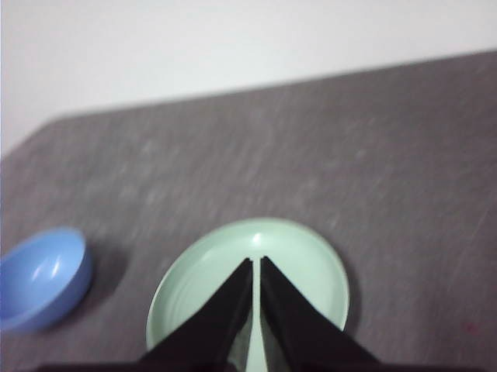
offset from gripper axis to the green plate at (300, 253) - 5 cm to the right, then 14 cm down
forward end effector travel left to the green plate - 23 cm
